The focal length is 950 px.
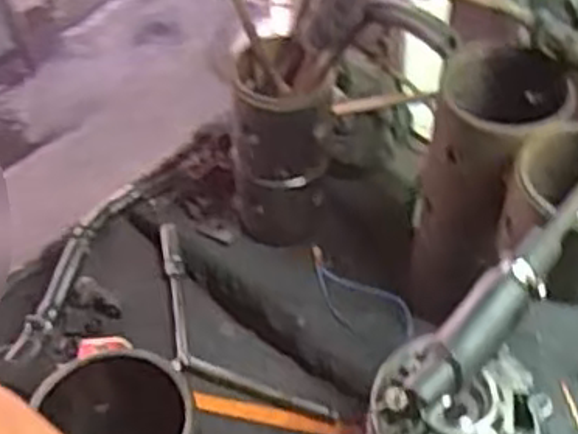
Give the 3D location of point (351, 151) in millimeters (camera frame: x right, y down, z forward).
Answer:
(57, -59, 854)

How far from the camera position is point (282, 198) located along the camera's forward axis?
827 mm

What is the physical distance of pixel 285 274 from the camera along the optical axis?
0.81m

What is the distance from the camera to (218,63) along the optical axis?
2304 mm

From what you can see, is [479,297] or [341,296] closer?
[479,297]

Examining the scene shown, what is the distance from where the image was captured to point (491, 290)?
1.686ft

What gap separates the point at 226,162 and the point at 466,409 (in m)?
0.35

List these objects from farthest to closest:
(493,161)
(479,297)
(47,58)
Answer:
(47,58) > (493,161) > (479,297)

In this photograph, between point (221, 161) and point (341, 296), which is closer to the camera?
point (341, 296)

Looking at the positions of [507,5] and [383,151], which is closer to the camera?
[507,5]

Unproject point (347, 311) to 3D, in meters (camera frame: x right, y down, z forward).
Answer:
(0.049, 0.079, 0.792)

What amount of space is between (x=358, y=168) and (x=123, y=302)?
24.4cm

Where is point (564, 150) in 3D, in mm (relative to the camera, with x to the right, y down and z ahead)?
(178, -43, 611)

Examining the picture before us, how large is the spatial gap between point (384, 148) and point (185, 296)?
22.6 cm

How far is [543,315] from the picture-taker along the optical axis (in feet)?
2.52

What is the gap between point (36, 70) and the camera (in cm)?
258.2

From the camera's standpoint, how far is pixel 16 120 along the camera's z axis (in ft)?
7.96

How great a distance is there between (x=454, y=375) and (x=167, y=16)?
2.34 m

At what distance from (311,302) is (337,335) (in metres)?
0.04

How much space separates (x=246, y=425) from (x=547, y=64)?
13.93 inches

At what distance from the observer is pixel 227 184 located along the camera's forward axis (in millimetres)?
886

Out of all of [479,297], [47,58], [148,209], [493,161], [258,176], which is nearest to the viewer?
[479,297]

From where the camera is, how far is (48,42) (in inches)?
105.09
